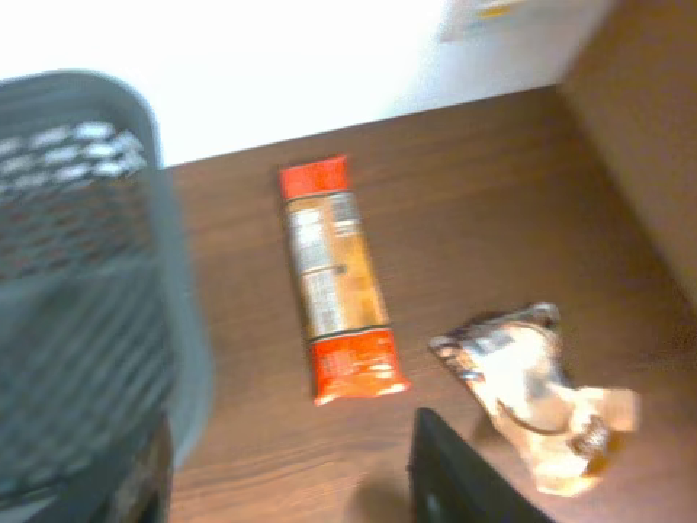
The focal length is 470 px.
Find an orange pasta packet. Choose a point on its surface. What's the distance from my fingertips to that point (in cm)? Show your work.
Where the fingertips would meet: at (295, 433), depth ≈ 9.5 cm
Orange pasta packet: at (356, 368), depth ≈ 51.8 cm
Forward = object depth − fingertip depth = 51.8 − 9.5 = 42.3 cm
Right of the fingertips ≈ 6.6 cm
Down from the fingertips ≈ 8.4 cm
Total distance = √(forward² + right² + down²) = √(42.3² + 6.6² + 8.4²) = 43.6 cm
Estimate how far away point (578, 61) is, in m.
0.672
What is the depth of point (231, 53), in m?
0.508
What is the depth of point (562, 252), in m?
0.606
